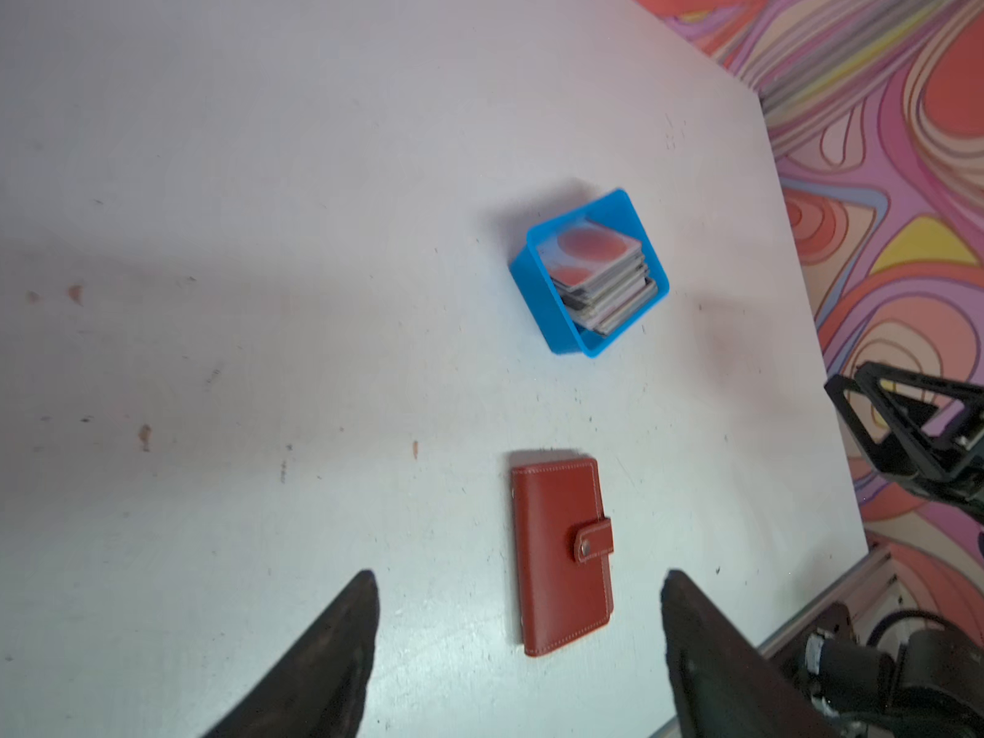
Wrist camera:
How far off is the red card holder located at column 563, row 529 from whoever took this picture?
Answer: Approximately 27 cm.
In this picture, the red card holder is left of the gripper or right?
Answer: The red card holder? right.
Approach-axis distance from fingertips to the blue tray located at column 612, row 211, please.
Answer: 31 cm more.
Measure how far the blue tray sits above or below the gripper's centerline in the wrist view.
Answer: The blue tray is 4 cm up.
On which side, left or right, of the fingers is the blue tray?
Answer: Right, I think.
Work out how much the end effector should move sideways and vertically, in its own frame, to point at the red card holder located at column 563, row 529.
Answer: Shift 3 cm right and 13 cm down.
